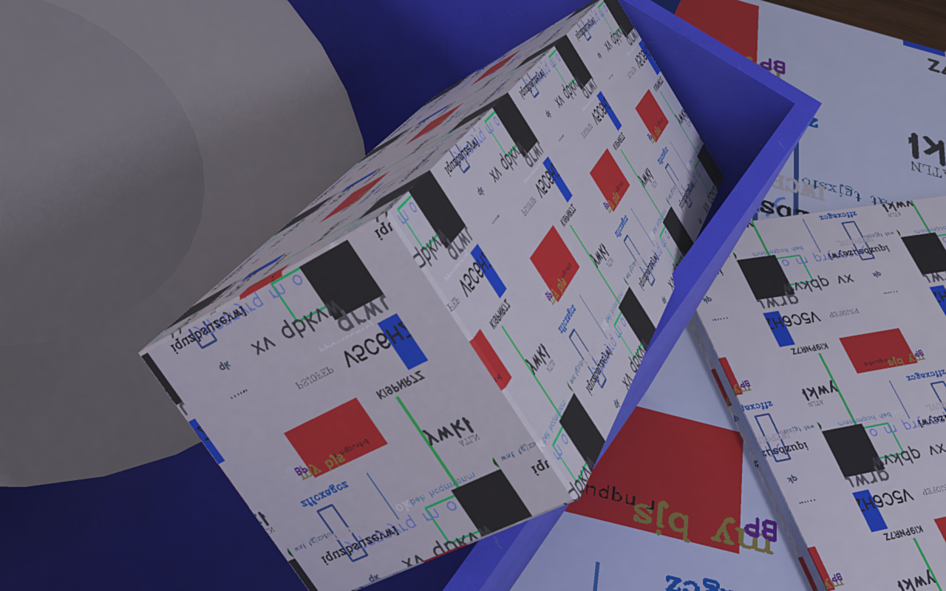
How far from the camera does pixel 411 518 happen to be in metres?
0.30

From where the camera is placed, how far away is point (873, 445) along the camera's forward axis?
565 millimetres

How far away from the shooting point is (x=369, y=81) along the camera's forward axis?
53.0 centimetres

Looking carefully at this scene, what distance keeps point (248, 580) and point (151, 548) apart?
35 millimetres

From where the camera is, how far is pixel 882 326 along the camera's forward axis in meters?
0.60

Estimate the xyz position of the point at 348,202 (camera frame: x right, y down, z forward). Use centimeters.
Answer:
(-2.9, -2.2, 33.0)

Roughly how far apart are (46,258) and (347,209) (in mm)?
118

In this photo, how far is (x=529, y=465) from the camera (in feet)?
0.93

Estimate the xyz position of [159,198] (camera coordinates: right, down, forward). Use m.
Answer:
(-0.092, -0.029, 0.417)

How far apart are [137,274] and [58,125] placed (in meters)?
0.05

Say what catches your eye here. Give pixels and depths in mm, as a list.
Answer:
- box (451, 310): 276 mm

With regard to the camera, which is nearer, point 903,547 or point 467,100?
point 467,100

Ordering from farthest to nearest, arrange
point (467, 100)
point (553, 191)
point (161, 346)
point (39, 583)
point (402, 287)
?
point (39, 583) > point (467, 100) > point (553, 191) > point (161, 346) > point (402, 287)

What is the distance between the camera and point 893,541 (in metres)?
0.54

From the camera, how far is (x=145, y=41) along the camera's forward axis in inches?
17.50

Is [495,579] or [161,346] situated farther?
[495,579]

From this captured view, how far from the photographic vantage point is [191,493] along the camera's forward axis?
0.49 m

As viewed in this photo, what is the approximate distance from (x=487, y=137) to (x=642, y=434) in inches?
10.19
